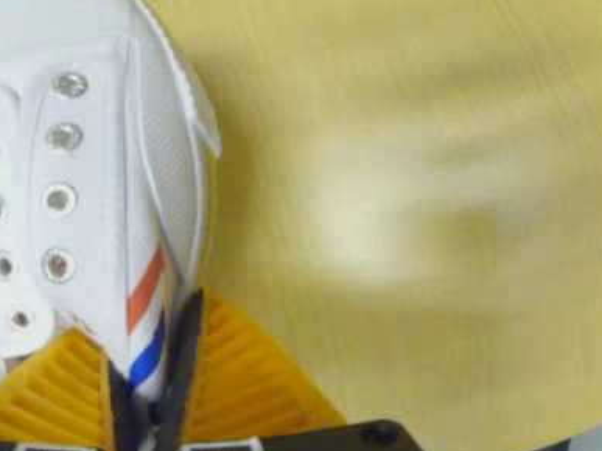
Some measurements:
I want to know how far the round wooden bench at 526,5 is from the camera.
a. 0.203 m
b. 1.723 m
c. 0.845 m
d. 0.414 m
a.
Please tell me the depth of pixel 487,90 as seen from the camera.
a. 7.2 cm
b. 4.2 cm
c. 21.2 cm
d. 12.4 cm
c.
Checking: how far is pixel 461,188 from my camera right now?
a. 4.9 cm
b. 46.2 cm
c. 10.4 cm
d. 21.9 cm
d.
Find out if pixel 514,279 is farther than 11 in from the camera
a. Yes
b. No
b.
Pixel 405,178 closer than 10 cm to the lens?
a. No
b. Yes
a.
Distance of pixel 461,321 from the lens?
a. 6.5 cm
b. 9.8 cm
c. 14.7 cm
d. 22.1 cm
d.
